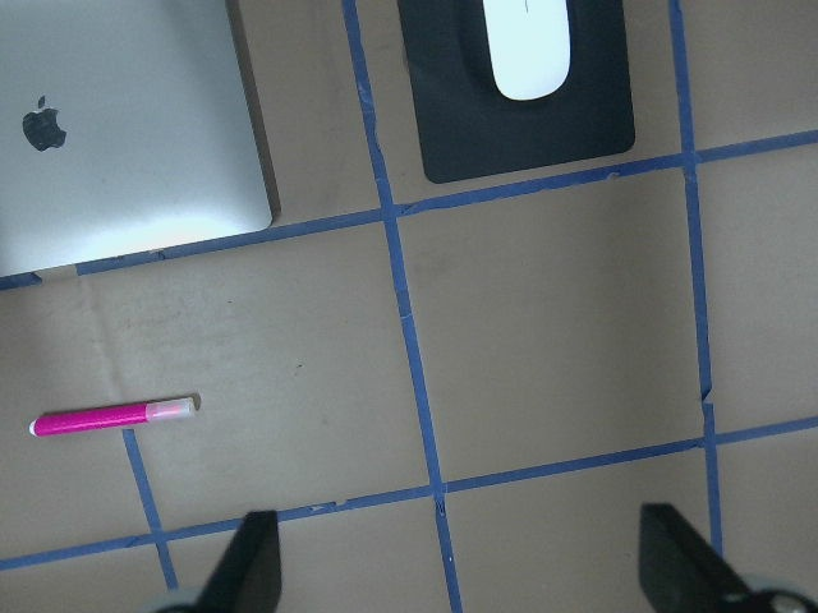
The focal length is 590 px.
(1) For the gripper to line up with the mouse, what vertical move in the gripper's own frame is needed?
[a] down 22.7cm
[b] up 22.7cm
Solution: b
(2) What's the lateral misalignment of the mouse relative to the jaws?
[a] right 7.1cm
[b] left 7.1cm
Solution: a
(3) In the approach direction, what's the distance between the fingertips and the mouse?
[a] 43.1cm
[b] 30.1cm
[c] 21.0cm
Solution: b
